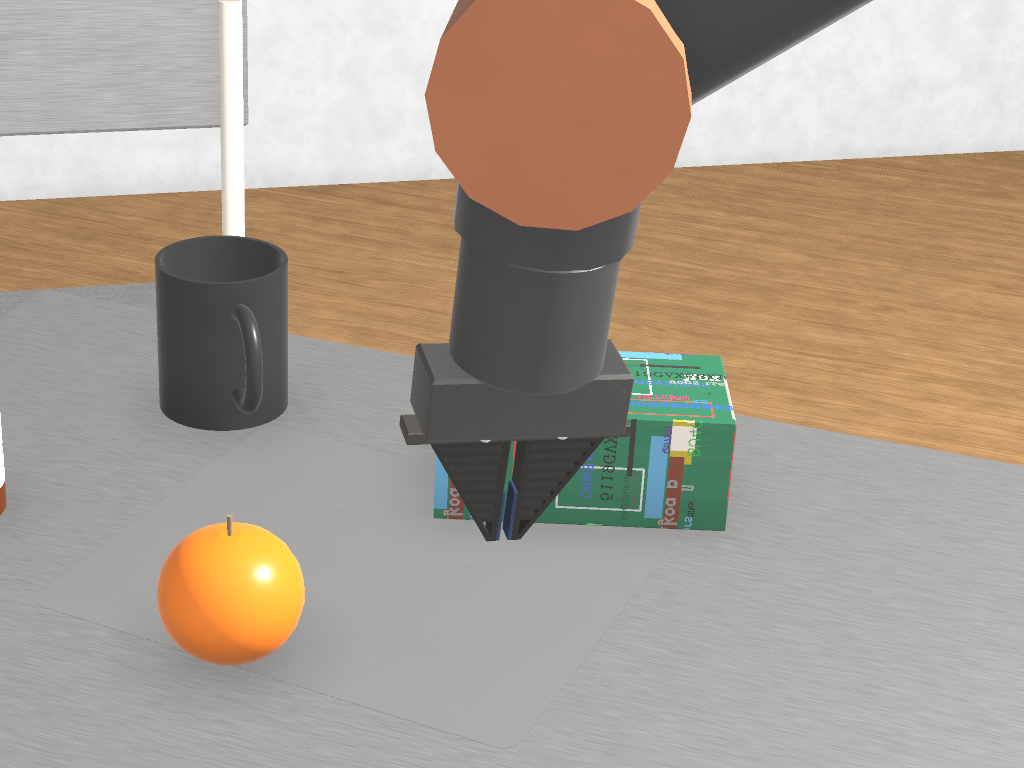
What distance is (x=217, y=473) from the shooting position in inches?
42.80

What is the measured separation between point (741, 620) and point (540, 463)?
0.652 feet

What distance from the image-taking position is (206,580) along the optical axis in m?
0.878

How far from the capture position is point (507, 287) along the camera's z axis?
753mm

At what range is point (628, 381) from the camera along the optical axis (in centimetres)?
80.3

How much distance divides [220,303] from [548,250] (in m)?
0.407

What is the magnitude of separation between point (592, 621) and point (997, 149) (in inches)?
151.34

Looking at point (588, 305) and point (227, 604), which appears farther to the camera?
point (227, 604)

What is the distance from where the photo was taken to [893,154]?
449.9 centimetres

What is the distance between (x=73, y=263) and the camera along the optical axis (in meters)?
3.653

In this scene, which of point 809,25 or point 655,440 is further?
point 655,440

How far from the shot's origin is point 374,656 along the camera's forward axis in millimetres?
926

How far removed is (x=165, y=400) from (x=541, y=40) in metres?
0.530

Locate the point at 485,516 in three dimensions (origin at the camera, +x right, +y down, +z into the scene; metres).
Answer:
(-0.012, 0.058, 0.836)

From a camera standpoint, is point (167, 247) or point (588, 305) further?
point (167, 247)

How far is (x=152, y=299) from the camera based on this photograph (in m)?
2.346

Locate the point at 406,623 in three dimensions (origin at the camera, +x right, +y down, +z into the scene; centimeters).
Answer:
(-5.3, 12.0, 95.4)

